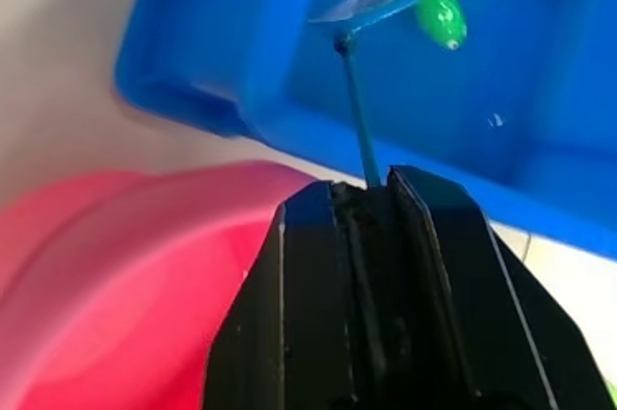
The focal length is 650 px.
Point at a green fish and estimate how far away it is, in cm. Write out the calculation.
Pixel: (442, 19)
Endpoints: (421, 30), (461, 10)
Apparent span = sqrt((461 - 421)**2 + (30 - 10)**2) = 45 px
True span ~ 1.6 cm
Depth = focal length * true span / apparent span = 650 * 1.6 / 45 = 23.1 cm
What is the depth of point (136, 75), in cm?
18.5
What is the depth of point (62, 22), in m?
0.18
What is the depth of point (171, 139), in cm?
20.1
